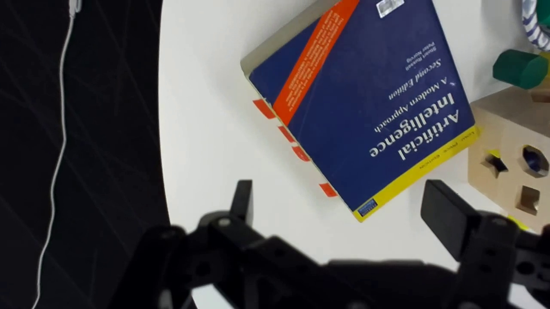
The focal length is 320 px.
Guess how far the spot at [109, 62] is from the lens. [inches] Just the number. 41.7
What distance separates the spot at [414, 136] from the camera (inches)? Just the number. 14.5
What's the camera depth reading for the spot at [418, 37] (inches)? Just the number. 12.3
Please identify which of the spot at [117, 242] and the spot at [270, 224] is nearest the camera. spot at [270, 224]
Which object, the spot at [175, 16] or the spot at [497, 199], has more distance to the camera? spot at [497, 199]
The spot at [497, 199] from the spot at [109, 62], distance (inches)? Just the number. 44.6
